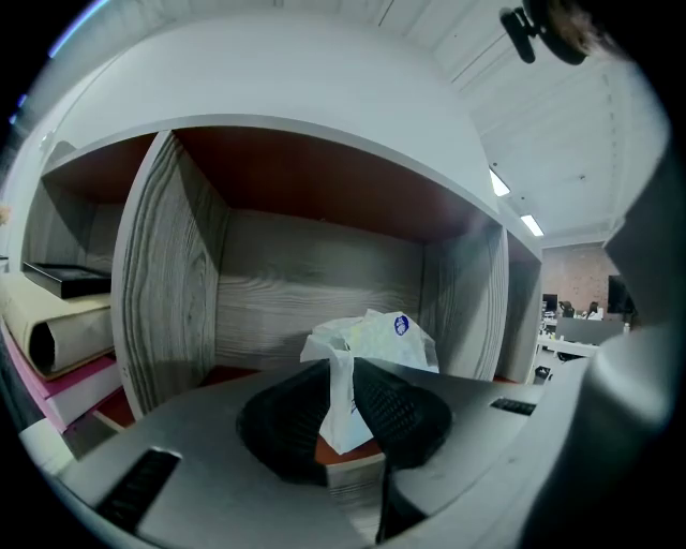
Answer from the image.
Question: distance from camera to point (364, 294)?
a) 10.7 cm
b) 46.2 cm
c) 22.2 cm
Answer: c)

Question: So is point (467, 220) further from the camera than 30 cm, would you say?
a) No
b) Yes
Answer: a)

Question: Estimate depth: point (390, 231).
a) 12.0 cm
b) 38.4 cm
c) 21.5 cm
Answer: c)

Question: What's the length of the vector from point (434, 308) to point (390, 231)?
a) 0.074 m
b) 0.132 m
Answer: b)

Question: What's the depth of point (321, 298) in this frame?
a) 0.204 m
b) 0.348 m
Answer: a)

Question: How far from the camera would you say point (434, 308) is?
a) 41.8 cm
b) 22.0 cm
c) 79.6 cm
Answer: b)

